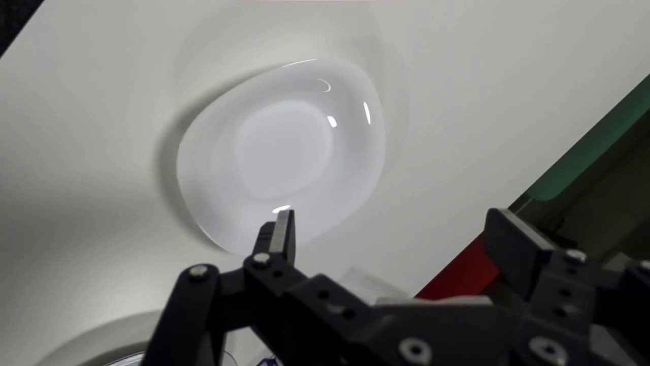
The physical width of the shiny white shallow bowl at <283, 146> comes out to 8 inches.
